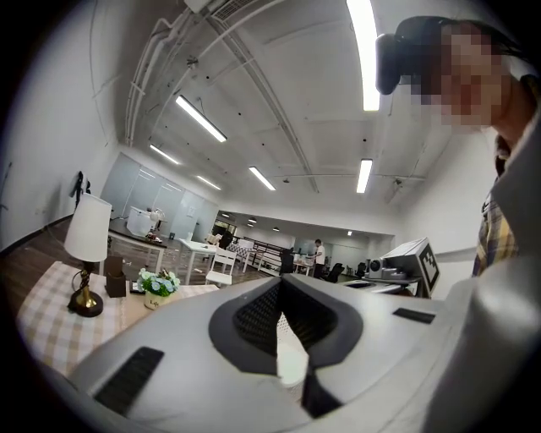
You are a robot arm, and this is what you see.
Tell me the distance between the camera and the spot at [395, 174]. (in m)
2.48 m
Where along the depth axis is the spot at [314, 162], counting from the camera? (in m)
3.23 m
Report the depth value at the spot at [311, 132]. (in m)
2.34 m
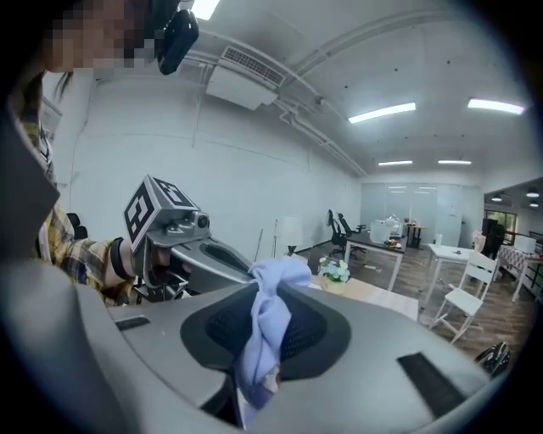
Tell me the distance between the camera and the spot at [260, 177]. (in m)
2.20 m
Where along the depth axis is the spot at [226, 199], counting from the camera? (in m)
1.88 m
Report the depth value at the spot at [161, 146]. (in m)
1.25 m
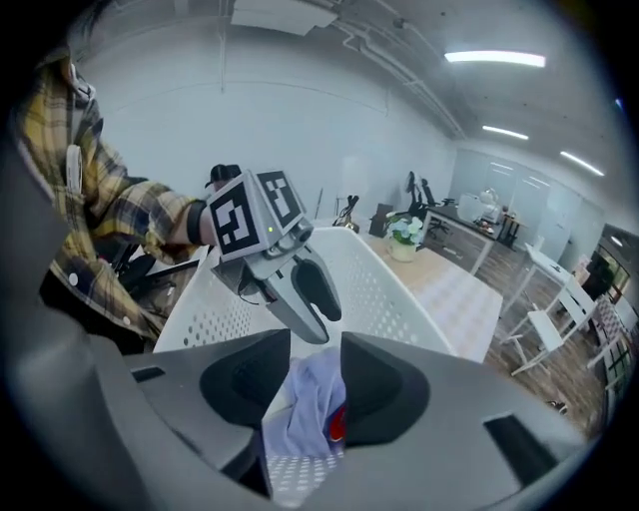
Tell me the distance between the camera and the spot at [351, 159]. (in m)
0.58 m
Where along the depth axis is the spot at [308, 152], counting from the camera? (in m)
1.72 m
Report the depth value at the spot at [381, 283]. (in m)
0.20 m
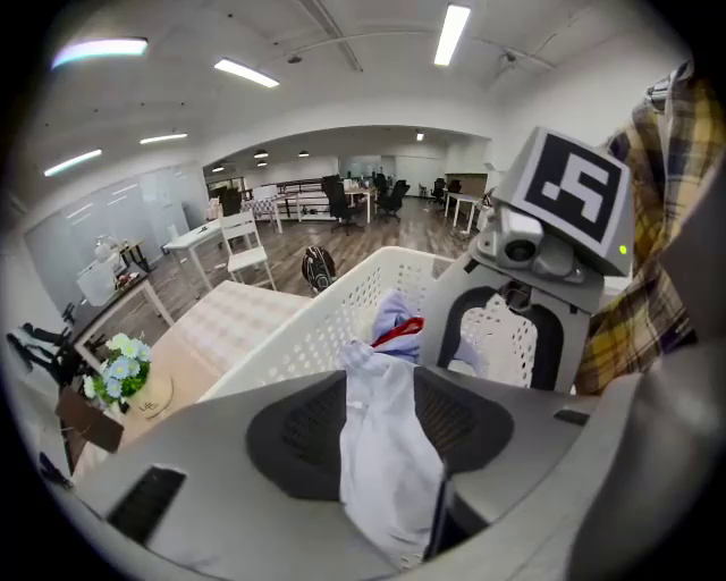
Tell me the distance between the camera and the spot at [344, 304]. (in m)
0.23 m
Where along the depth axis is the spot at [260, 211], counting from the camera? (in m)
3.01 m
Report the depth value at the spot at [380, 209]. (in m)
4.76 m
